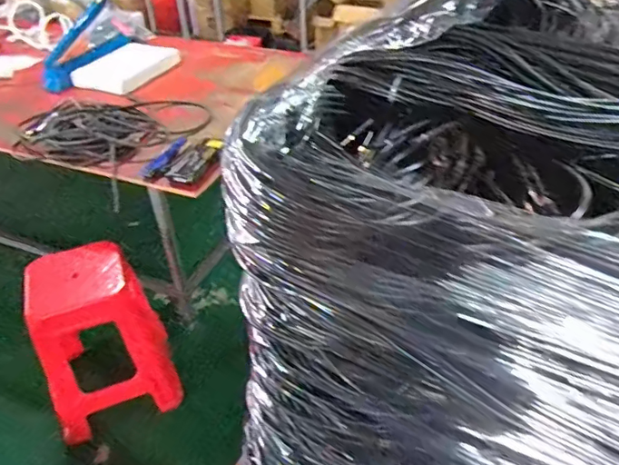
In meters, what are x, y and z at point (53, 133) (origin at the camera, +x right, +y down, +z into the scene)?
(-0.858, -0.329, 1.727)

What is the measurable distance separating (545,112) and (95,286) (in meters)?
1.298

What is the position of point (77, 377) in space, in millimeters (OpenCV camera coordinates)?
(-742, 463, 1651)

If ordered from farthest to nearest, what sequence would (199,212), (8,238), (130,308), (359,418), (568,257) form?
(8,238) → (199,212) → (130,308) → (359,418) → (568,257)

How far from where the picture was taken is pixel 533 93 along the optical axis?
2.768 feet

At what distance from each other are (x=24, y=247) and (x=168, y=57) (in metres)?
1.076

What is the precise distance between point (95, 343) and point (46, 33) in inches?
61.41

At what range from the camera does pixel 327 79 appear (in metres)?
0.800

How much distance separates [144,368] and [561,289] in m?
1.453

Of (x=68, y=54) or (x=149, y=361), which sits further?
(x=68, y=54)

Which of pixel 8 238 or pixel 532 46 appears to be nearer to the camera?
pixel 532 46

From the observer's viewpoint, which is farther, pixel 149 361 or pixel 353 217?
pixel 149 361

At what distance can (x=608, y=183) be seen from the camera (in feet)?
2.254

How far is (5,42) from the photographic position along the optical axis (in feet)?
7.763

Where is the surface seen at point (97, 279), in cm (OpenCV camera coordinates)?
(-63.7, 14.0, 155.1)

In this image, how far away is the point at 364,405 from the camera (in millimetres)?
909

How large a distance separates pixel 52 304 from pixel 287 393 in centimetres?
85.7

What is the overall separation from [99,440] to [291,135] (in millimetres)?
1572

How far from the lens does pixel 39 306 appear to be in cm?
149.2

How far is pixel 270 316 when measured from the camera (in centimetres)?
83.5

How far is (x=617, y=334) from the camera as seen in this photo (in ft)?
1.965

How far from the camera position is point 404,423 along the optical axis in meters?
0.905

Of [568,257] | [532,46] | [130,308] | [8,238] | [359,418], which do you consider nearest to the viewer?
[568,257]
